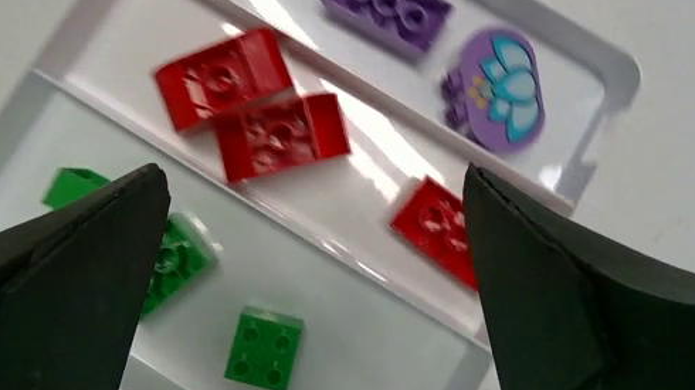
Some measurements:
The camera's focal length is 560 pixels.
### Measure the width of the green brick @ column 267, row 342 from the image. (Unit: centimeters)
3.0

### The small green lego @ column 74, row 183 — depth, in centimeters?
26.3

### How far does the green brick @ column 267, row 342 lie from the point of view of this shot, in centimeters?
26.7

